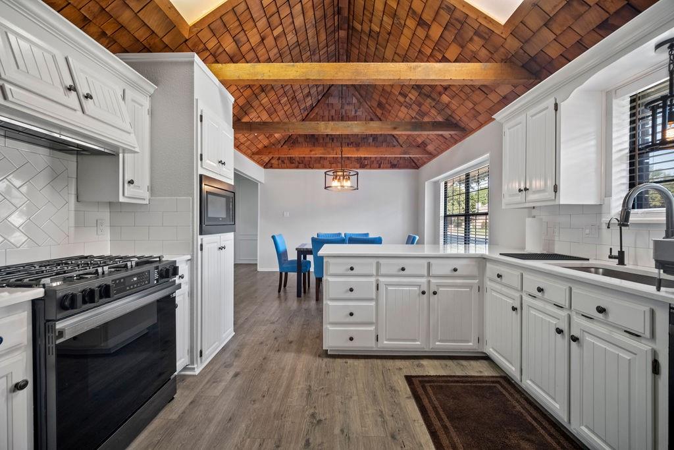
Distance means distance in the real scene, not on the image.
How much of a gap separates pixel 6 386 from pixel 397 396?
6.22 feet

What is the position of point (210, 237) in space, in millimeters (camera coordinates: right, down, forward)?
(-1017, 101, 2498)

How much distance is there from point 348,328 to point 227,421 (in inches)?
43.8

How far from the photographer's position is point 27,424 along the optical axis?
1098mm

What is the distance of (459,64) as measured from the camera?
2.75m

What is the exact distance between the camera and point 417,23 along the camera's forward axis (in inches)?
121

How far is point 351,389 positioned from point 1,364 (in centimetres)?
176

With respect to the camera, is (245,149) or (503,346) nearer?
(503,346)

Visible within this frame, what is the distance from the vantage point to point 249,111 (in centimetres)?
454

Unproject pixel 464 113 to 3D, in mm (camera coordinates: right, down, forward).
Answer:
(1634, -1427, 3975)

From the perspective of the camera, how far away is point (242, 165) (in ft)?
19.2

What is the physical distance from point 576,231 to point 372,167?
5422 mm

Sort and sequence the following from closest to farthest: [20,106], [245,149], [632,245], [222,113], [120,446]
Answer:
[20,106] → [120,446] → [632,245] → [222,113] → [245,149]

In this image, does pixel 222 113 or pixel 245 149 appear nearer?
pixel 222 113

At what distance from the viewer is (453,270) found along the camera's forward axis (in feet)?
8.34

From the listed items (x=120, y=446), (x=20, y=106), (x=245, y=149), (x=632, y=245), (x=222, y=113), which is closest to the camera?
(x=20, y=106)

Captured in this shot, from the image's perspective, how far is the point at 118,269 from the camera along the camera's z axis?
1.57 metres

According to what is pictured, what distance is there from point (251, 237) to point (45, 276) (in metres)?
7.10

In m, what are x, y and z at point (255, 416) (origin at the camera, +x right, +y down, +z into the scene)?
(-0.48, 1.13, 1.83)

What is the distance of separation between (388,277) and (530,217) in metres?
1.48

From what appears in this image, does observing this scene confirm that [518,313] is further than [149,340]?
Yes

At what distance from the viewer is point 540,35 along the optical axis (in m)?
2.34

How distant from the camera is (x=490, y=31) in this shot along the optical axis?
2.61 metres
